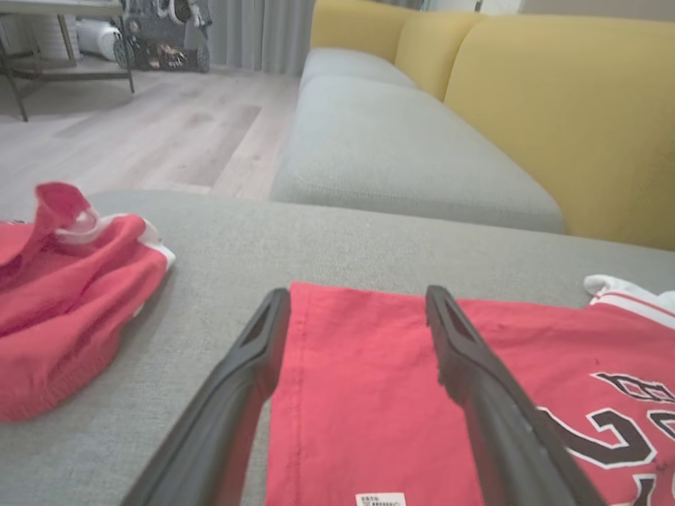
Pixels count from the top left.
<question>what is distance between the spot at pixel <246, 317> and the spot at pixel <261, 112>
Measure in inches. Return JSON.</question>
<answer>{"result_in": 84.3}</answer>
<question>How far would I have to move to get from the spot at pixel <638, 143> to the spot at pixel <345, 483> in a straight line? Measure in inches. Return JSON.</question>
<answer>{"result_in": 27.7}</answer>
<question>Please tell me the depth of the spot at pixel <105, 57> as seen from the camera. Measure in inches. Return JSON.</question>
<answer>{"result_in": 109.0}</answer>
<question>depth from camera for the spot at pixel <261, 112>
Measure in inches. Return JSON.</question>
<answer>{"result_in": 84.7}</answer>
